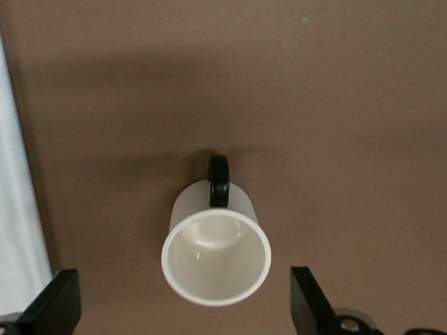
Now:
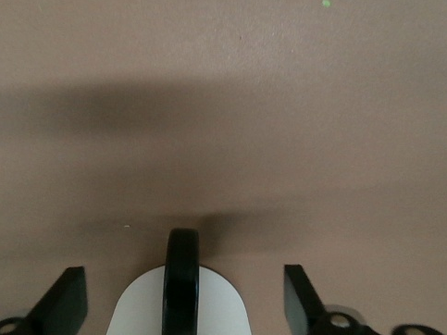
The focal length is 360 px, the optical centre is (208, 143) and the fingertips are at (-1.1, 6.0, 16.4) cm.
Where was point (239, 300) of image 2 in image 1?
[249, 200]
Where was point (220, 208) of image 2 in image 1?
[234, 144]
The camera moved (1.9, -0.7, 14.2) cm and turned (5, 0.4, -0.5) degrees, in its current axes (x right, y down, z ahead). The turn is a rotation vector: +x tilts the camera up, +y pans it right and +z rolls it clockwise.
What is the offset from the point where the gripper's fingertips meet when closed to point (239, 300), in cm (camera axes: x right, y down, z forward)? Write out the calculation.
In image 1: (249, 200)
Lens distortion: small
With the camera's turn undone = (249, 200) rotated by (-5, -0.4, 0.5) degrees = (247, 233)
Shift in y = 233 - 300 = -67 px
Pixels from centre = 233 - 143 = 90 px
Depth = (focal length * move down - pixels from centre * move ahead) / shift = (360 * (-0.7) - 90 * 14.2) / (-67) = (-252 - 1278) / (-67) = -1530 / (-67) = 22.8 cm
Right of the camera = (x - centre x) * depth / focal length = (239 - 208) * 22.8 / 360 = 2.0 cm
Down from the camera = (y - centre y) * depth / focal length = (300 - 143) * 22.8 / 360 = 9.9 cm
From the fingertips = (right, down, depth) - fingertips = (2.0, 9.9, 22.8) - (-1.1, 6.0, 16.4) = (3.1, 3.9, 6.4) cm
Between the fingers? no
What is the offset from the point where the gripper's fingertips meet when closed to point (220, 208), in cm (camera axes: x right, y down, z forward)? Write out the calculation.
In image 1: (234, 144)
Lens distortion: small
With the camera's turn undone = (234, 144) rotated by (-5, -0.4, 0.5) degrees = (231, 176)
Shift in y = 176 - 208 = -32 px
Pixels from centre = 176 - 143 = 33 px
Depth = (focal length * move down - pixels from centre * move ahead) / shift = (360 * (-0.7) - 33 * 14.2) / (-32) = (-252 - 468.6) / (-32) = -720.6 / (-32) = 22.5 cm
Right of the camera = (x - centre x) * depth / focal length = (220 - 208) * 22.5 / 360 = 0.8 cm
Down from the camera = (y - centre y) * depth / focal length = (208 - 143) * 22.5 / 360 = 4.1 cm
From the fingertips = (right, down, depth) - fingertips = (0.8, 4.1, 22.5) - (-1.1, 6.0, 16.4) = (1.9, -1.9, 6.1) cm
Between the fingers? no
